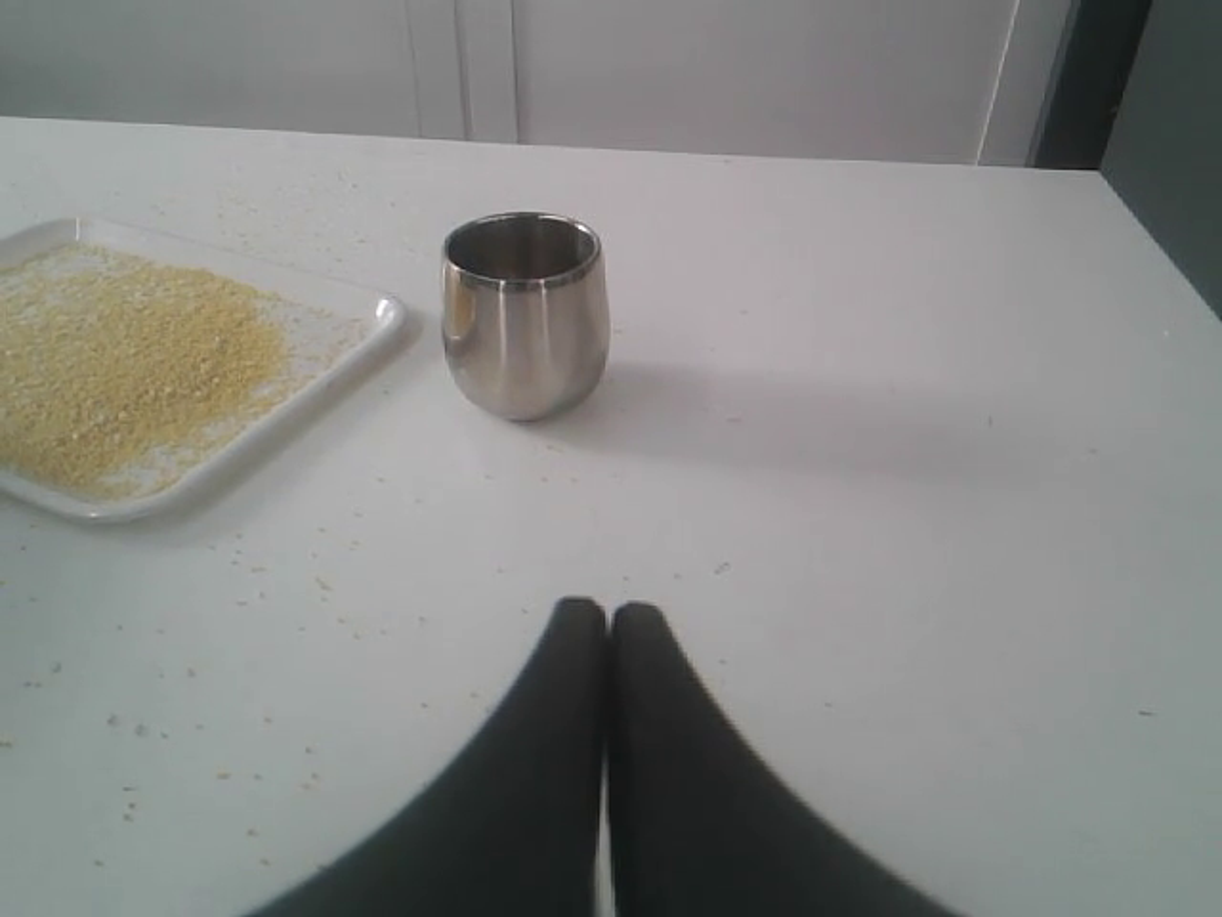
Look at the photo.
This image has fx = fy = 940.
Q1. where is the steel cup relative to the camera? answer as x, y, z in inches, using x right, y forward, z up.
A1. (-1.5, 16.5, 1.9)

